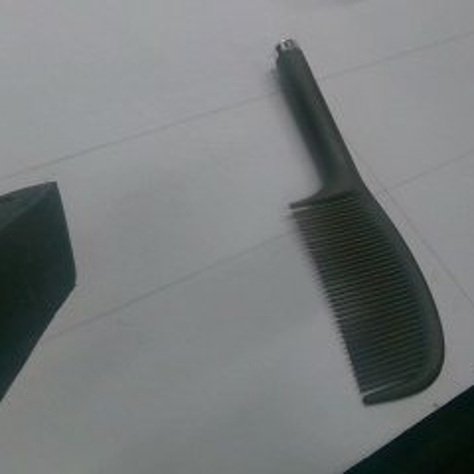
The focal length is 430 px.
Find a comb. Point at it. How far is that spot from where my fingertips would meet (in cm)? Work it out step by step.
Where the fingertips would meet: at (275, 218), depth ~ 10.8 cm
Comb: at (362, 267), depth ~ 22.2 cm
Ahead = object depth - fingertip depth = 22.2 - 10.8 = 11.4 cm
Right of the fingertips ~ 5.0 cm
Down from the fingertips ~ 2.0 cm
Total distance = sqrt(ahead**2 + right**2 + down**2) = sqrt(11.4**2 + 5.0**2 + 2.0**2) = 12.6 cm
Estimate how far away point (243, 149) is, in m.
0.253
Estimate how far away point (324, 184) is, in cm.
24.3
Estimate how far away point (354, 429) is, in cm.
18.7
